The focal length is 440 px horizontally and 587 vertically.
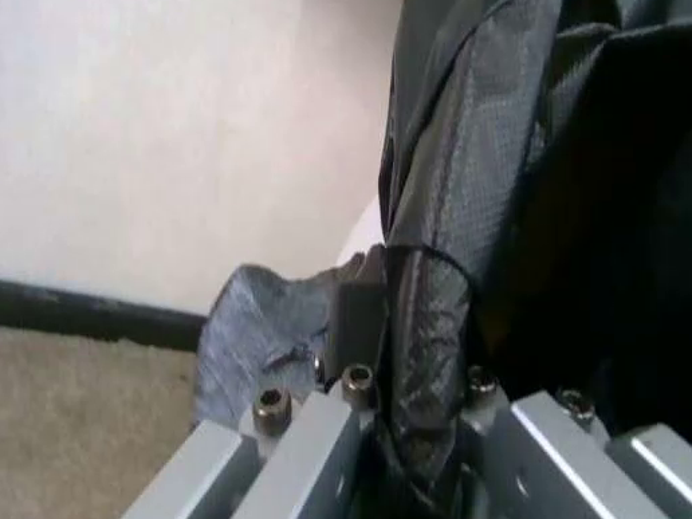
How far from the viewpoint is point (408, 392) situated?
9.0 centimetres

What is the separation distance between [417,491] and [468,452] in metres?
0.01

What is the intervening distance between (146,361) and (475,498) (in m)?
0.53

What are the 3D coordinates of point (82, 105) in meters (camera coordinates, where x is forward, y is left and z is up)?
(0.385, 0.231, 0.102)

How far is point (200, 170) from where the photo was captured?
434 millimetres

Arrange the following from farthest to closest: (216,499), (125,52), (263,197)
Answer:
(263,197), (125,52), (216,499)

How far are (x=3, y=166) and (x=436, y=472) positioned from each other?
0.47 metres

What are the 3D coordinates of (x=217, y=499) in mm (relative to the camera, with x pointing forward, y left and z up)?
(73, 22, -30)

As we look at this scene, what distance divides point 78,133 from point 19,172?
0.07 m

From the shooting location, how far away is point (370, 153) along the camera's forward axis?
44.4 cm

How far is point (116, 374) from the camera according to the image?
0.52 metres

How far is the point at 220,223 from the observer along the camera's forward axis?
0.47m

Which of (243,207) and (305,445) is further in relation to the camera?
(243,207)

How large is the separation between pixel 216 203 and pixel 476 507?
0.41 meters

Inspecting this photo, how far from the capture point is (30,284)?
1.595 ft

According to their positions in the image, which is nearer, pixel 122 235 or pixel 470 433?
pixel 470 433

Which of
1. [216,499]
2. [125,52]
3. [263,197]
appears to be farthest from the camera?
[263,197]

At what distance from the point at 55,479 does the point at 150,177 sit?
0.818 ft

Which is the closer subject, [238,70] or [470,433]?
[470,433]

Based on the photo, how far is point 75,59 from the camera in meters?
0.36

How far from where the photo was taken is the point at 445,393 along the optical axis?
0.293 feet

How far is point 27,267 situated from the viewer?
474mm

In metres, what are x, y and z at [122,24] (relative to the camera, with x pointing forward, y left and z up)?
(0.354, 0.180, 0.142)
